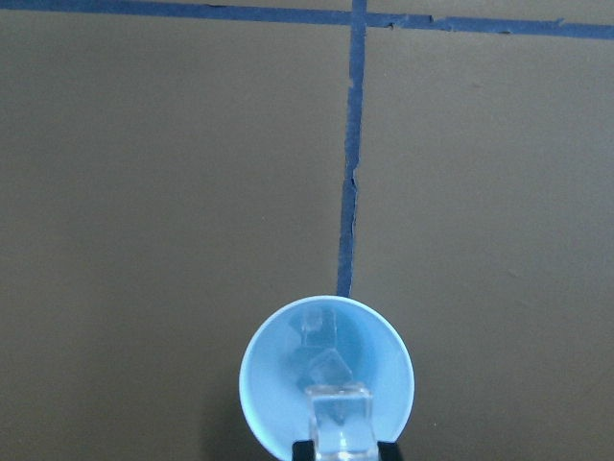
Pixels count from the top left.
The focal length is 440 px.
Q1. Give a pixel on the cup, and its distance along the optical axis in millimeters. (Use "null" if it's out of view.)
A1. (287,394), 252 mm

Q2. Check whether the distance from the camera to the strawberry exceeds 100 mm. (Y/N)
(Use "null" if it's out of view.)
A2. null

